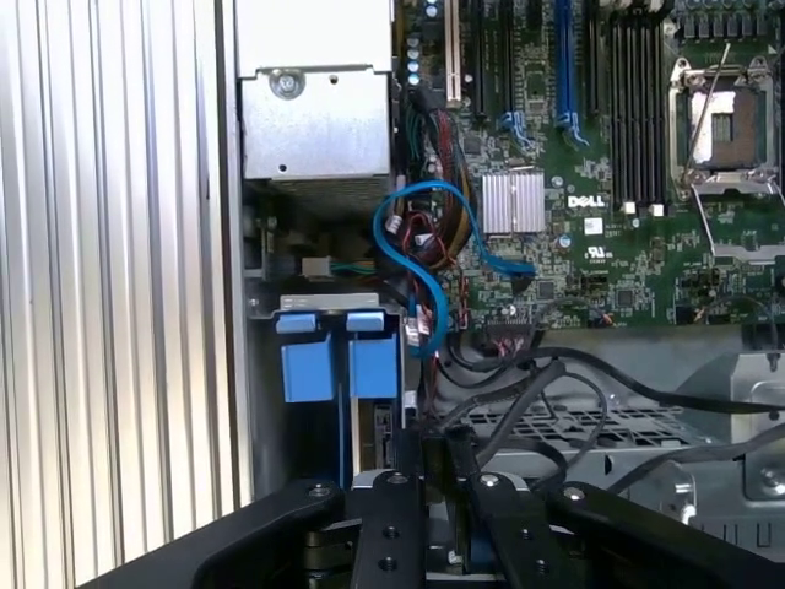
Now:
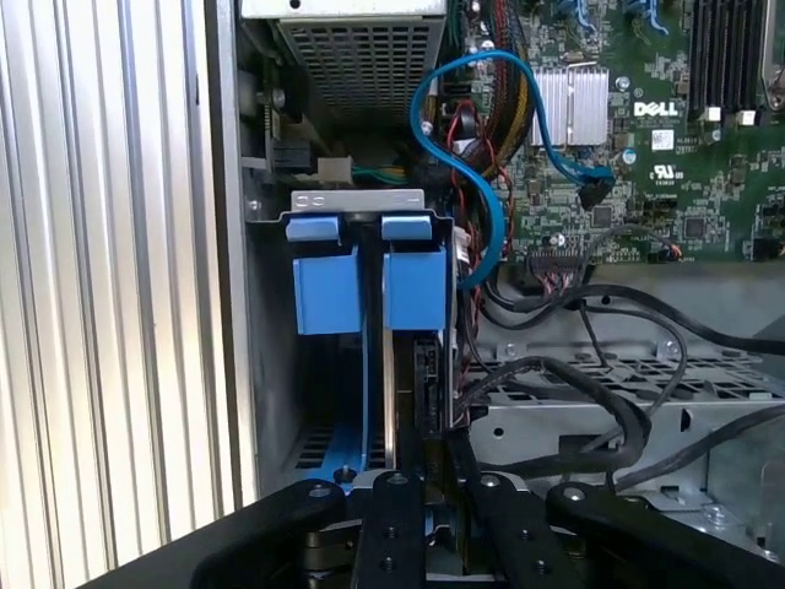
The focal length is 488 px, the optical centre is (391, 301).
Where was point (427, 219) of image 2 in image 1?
[380, 315]
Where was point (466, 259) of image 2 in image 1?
[426, 331]
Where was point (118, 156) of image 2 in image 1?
[140, 244]
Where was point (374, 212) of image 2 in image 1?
[342, 310]
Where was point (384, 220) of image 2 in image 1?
[349, 316]
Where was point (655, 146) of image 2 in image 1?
[587, 231]
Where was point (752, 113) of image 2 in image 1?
[661, 207]
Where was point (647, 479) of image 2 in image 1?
hidden
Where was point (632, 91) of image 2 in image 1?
[565, 187]
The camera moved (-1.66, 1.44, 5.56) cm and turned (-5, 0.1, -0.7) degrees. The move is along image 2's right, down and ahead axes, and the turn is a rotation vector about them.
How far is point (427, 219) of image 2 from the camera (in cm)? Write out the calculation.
Same point in image 1: (380, 315)
Lens distortion: small
Without the rotation = (380, 315) rotated by (5, -0.1, 0.7) degrees = (379, 272)
Parallax in y = 272 - 219 = 53 px
Pixels from centre = 272 - 301 = -29 px
Depth = (focal length * move down - pixels from centre * move ahead) / parallax = (488 * 1.44 - (-29) * 5.56) / 53 = (702.72 - (-161.24)) / 53 = 863.96 / 53 = 16.3 cm
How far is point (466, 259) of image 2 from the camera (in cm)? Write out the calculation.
Same point in image 1: (426, 331)
Lens distortion: small
Without the rotation = (426, 331) rotated by (5, -0.1, 0.7) degrees = (425, 289)
Parallax in x = 425 - 466 = -41 px
Pixels from centre = 425 - 391 = 34 px
Depth = (focal length * move right - pixels from centre * move ahead) / parallax = (488 * (-1.66) - 34 * 5.56) / (-41) = (-810.08 - 189.04) / (-41) = -999.12 / (-41) = 24.4 cm
